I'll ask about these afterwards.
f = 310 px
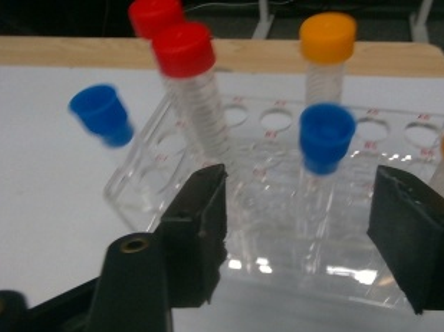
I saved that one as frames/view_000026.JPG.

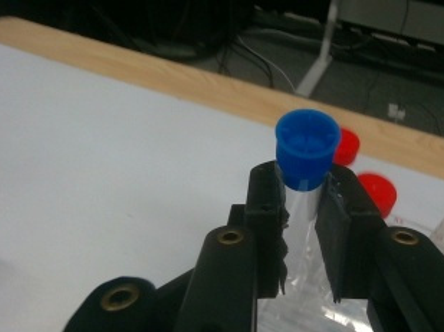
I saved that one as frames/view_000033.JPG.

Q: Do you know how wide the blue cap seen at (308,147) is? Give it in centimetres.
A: 1.2
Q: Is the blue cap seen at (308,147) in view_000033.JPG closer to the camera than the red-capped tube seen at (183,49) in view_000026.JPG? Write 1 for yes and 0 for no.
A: 1
